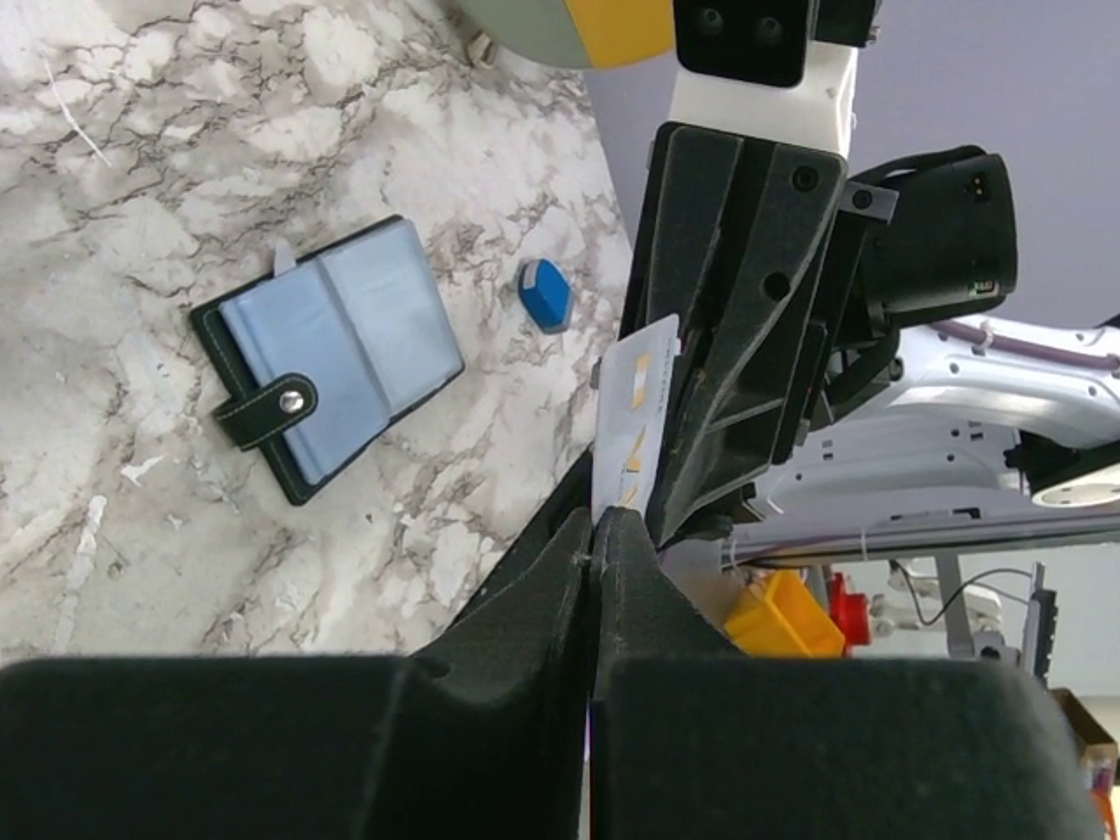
> Check whether the width of the card holder is under 70 millimetres. Yes or no?
No.
> Which is at less depth: the strap or the card holder?
strap
